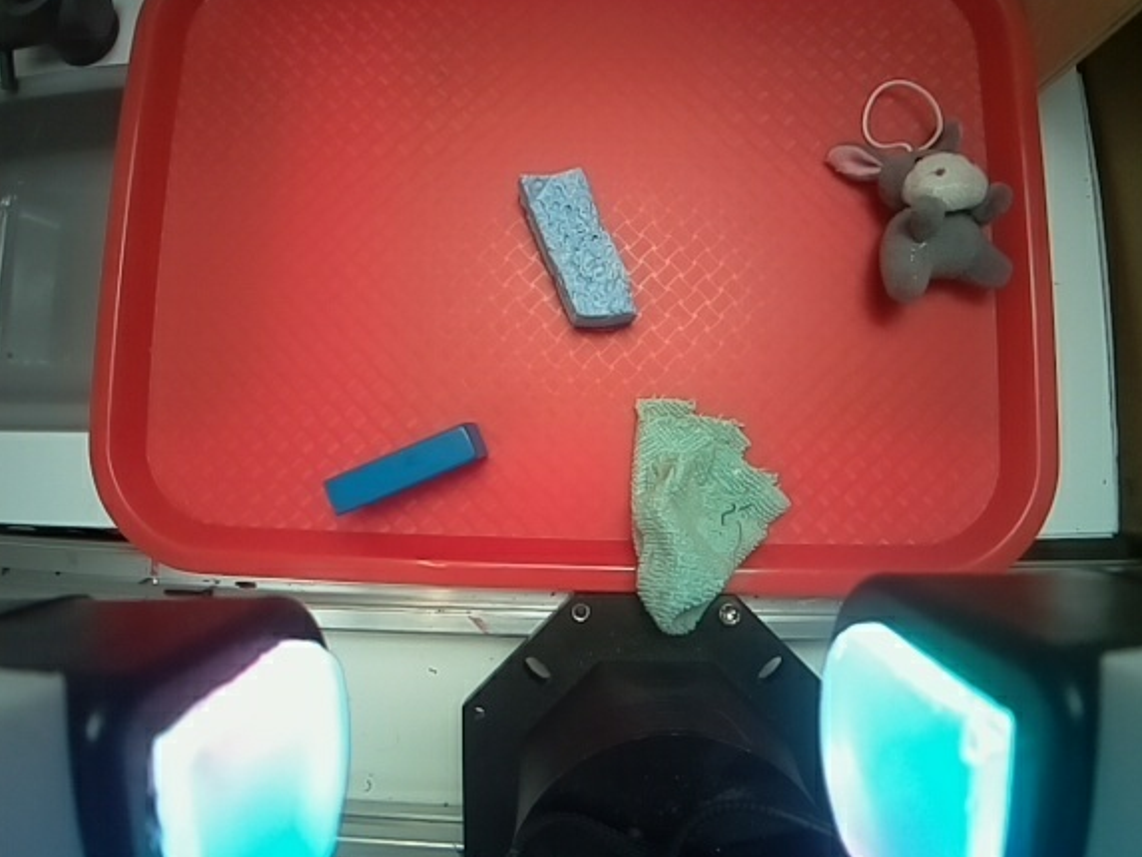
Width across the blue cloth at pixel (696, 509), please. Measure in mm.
about 64 mm

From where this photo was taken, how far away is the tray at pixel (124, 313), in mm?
about 282 mm

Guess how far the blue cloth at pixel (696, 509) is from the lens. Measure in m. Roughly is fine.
about 0.27 m

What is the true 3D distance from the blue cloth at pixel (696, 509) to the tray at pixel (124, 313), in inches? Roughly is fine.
about 10 in

